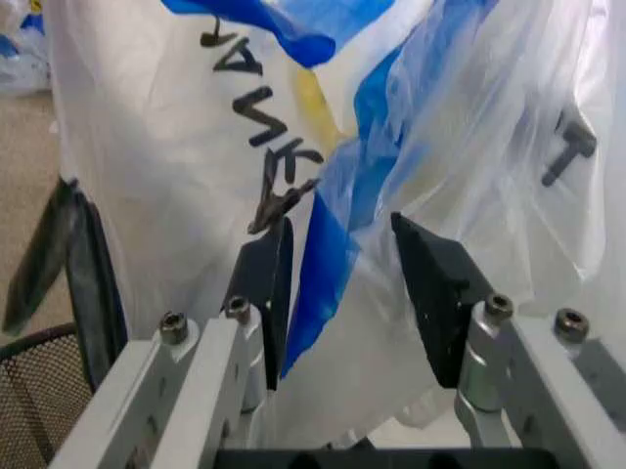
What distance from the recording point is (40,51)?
0.679 meters

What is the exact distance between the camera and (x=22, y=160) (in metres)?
0.622

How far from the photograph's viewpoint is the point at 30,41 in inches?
26.35

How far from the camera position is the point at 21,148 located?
0.640 m
